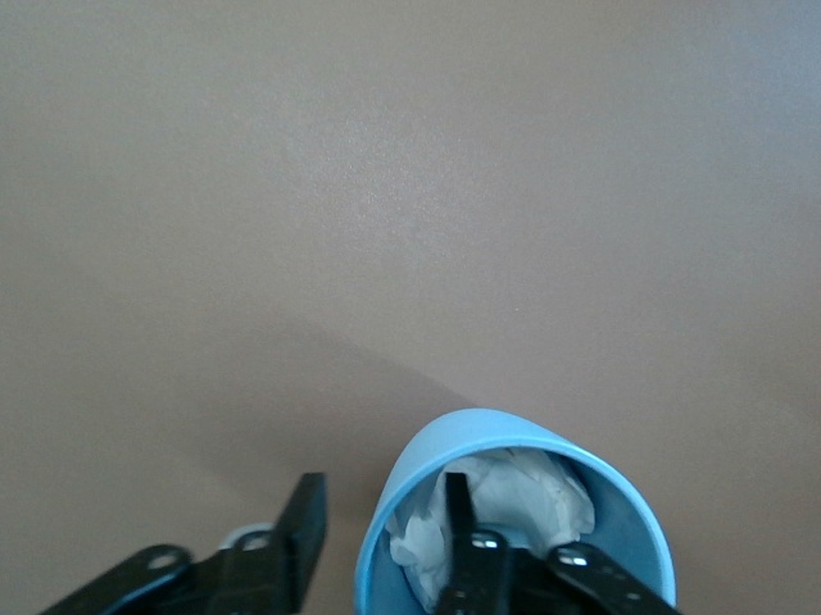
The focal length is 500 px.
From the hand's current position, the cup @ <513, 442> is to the right.
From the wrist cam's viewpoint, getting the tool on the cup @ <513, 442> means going up.
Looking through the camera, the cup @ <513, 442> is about 148 mm away.
